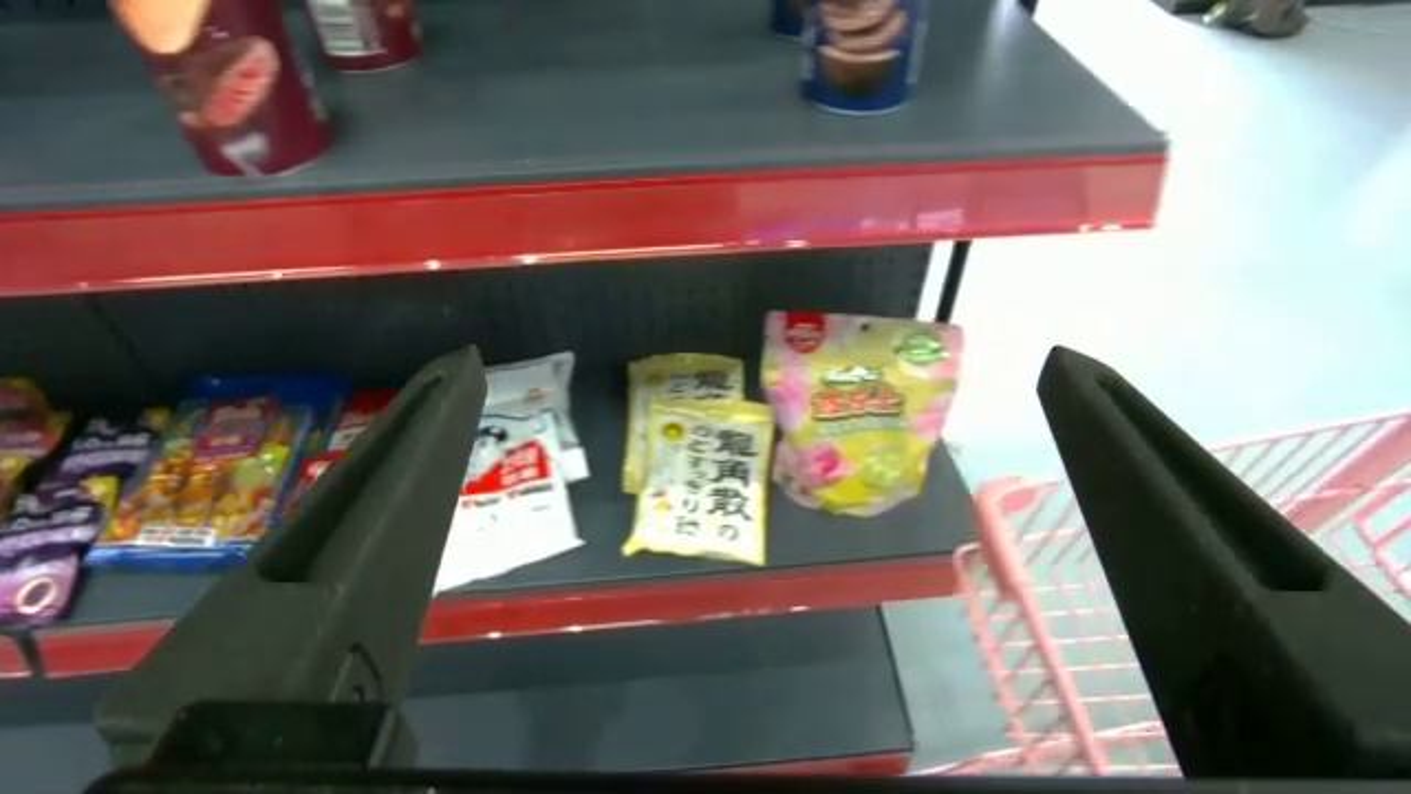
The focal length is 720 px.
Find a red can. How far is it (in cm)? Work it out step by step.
Position in the image: (212, 43)
Edge pixels: (170, 98), (292, 48)
Span in pixels = √((292 - 170)² + (98 - 48)²) = 132 px
Actual span ≈ 6.0 cm
Depth = focal length · actual span / span in pixels = 720 · 6.0 / 132 = 32.7 cm
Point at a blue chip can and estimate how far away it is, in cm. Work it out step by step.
Position in the image: (865, 34)
Edge pixels: (805, 57), (920, 57)
Span in pixels = 920 - 805 = 115 px
Actual span ≈ 6.3 cm
Depth = focal length · actual span / span in pixels = 720 · 6.3 / 115 = 39.4 cm
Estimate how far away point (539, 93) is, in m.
0.438
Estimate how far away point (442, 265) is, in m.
0.377
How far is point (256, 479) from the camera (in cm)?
72.4
